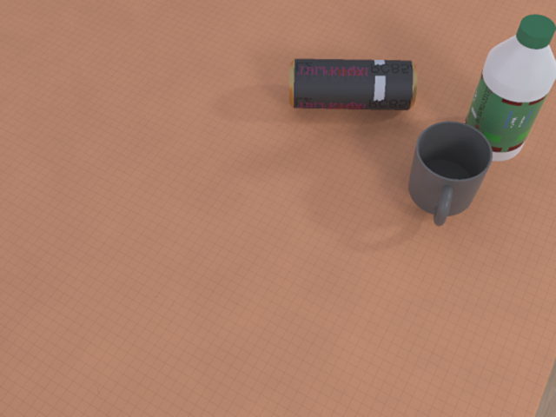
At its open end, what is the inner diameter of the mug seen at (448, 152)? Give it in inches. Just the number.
2.6
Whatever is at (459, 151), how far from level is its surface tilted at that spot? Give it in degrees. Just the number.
88
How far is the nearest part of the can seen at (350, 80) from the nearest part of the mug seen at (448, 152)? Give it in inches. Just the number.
2.3
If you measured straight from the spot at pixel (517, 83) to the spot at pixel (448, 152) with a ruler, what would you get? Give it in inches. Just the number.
4.0
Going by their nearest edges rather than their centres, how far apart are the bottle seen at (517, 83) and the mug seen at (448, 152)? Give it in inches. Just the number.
0.9
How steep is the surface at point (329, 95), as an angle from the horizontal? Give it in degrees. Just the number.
69
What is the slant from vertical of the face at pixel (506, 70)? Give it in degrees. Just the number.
32
